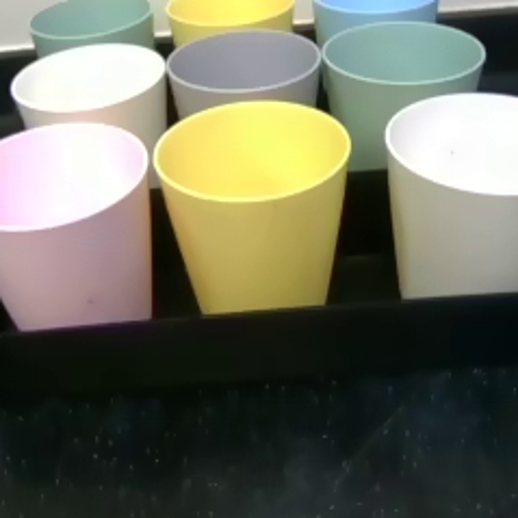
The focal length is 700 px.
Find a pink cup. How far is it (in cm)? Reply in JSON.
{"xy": [55, 226], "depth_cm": 23.9}
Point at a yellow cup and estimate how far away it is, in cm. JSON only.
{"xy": [252, 202], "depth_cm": 23.6}
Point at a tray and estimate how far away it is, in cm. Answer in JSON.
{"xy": [276, 341], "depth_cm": 26.6}
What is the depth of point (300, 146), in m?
0.29
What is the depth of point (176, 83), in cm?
33.9
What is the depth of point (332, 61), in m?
0.35
